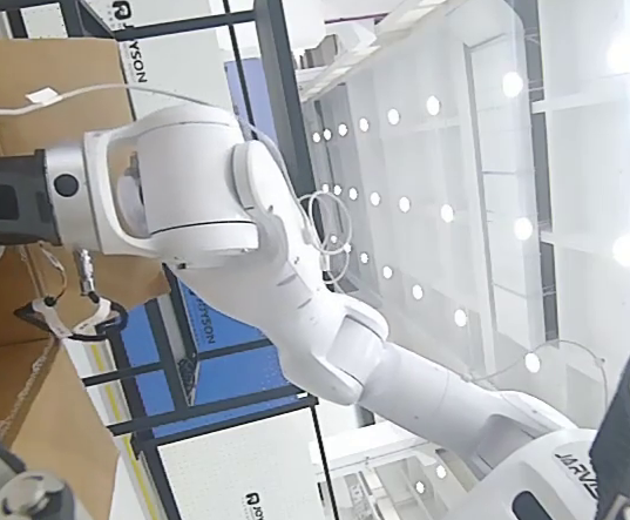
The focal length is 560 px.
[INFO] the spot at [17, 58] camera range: 44.5 cm
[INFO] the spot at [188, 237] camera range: 37.9 cm
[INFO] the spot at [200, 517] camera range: 351.6 cm
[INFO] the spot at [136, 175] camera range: 38.9 cm
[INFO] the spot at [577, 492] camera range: 41.3 cm
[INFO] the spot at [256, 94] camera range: 315.4 cm
